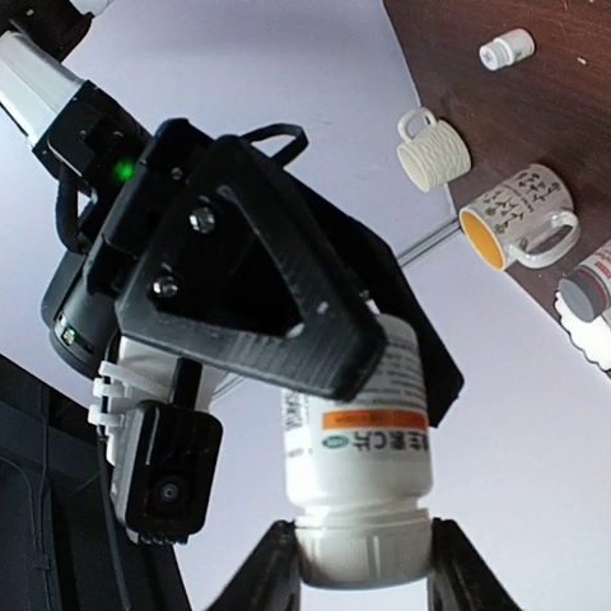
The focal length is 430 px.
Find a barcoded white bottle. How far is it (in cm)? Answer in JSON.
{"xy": [358, 455], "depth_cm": 8.2}
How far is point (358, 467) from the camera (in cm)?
8.2
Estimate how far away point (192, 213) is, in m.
0.106
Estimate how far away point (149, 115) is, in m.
0.553
